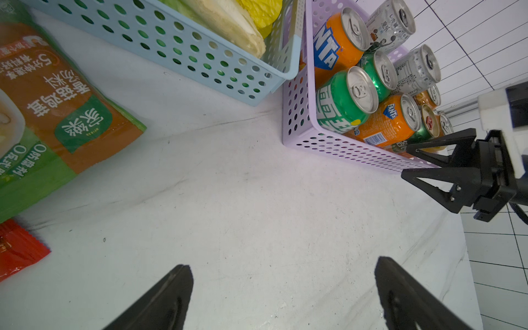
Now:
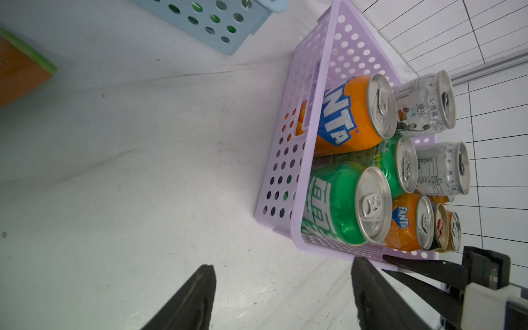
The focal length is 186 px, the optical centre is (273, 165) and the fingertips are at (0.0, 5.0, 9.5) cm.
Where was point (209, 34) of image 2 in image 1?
[240, 94]
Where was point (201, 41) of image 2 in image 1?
[234, 98]
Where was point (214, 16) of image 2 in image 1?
[244, 83]
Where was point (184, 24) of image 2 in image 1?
[223, 89]
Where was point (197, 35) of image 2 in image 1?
[232, 95]
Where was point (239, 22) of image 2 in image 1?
[262, 86]
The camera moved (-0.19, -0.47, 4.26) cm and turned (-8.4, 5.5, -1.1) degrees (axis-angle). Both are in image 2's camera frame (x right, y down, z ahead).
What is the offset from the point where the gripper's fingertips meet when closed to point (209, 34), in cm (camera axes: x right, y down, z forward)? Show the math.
Same point in image 1: (240, 94)
Lens distortion: small, but non-square pixels can throw off triangulation
Estimated depth ≈ 17.0 cm
Right of the camera ≈ -5.9 cm
Down from the camera ≈ -11.3 cm
Offset = (right, down, depth) - fingertips = (-5.9, -11.3, 17.0) - (0.0, 5.0, 9.5) = (-5.9, -16.3, 7.5) cm
Between the fingers? no
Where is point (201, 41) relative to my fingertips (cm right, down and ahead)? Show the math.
Same point in image 1: (234, 98)
Lens distortion: small, but non-square pixels can throw off triangulation
Estimated depth ≈ 18.6 cm
Right of the camera ≈ -7.3 cm
Down from the camera ≈ -11.8 cm
Offset = (right, down, depth) - fingertips = (-7.3, -11.8, 18.6) - (0.0, 5.0, 9.5) = (-7.3, -16.8, 9.1) cm
Between the fingers? no
